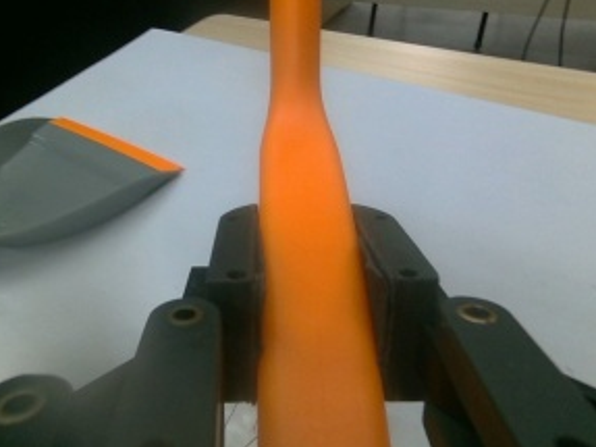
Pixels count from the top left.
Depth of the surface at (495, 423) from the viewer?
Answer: 52 mm.
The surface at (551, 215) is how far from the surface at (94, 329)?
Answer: 268 mm.
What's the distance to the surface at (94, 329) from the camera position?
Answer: 250 mm.
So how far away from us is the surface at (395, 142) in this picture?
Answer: 329 mm.
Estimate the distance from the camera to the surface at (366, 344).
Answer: 78 mm.
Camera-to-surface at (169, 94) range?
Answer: 426 mm.
